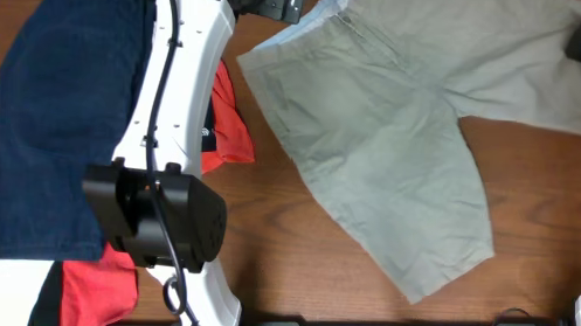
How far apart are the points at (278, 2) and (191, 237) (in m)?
0.348
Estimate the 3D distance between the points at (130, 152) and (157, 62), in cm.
8.6
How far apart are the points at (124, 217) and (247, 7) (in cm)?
34.2
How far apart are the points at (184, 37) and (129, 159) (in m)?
0.120
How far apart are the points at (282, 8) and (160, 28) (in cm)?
22.8
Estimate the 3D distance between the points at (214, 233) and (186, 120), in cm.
11.7
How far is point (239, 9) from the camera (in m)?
0.554
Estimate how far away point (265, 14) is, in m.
0.700
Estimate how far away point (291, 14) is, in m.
0.717
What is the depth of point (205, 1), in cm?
50.0
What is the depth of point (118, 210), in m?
0.453
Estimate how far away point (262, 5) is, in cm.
69.7
